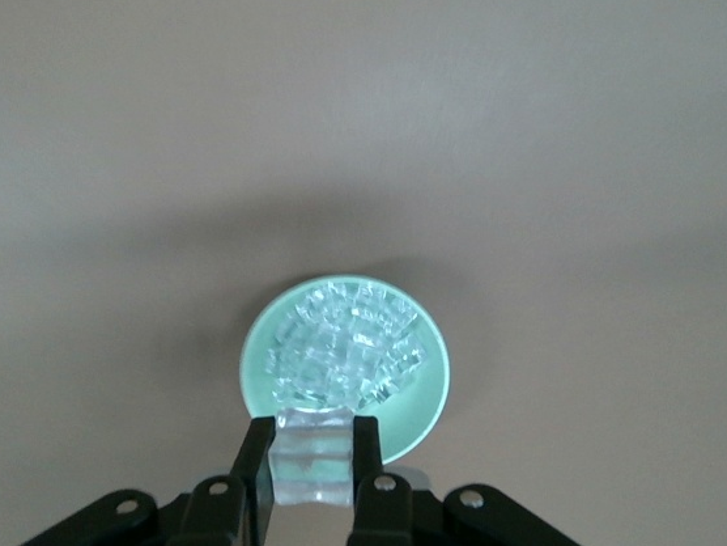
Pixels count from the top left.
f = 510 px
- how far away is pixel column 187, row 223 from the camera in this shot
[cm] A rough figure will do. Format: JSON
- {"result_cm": 36}
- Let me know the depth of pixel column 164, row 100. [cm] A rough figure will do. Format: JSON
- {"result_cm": 34}
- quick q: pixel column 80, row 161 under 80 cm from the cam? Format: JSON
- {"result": true}
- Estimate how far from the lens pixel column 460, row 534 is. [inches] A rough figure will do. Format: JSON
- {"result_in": 4}
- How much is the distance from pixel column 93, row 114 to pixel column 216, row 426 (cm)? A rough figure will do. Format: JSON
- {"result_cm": 25}
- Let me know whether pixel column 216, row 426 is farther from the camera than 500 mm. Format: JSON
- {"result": false}
